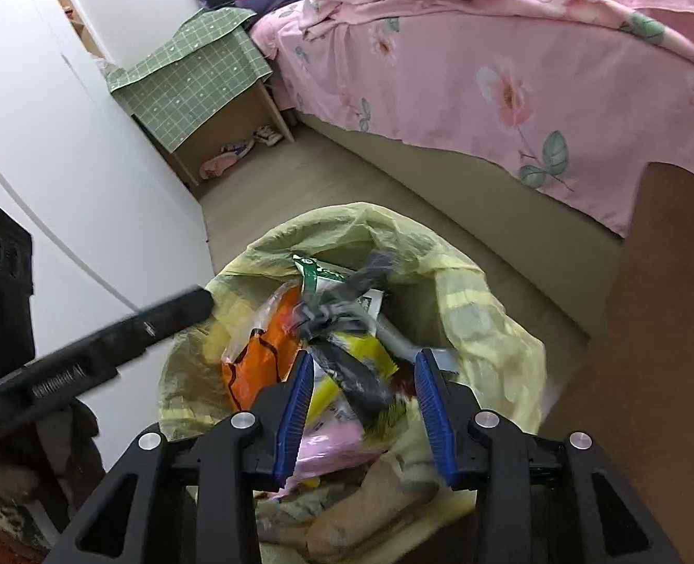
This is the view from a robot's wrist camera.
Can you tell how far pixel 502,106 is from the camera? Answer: 36.9 cm
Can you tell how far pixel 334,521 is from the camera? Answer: 11.4 cm
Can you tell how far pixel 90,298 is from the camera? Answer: 40.1 cm
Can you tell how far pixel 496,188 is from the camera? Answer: 51.6 cm
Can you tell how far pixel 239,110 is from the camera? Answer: 147.2 cm
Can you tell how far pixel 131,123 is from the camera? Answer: 101.5 cm
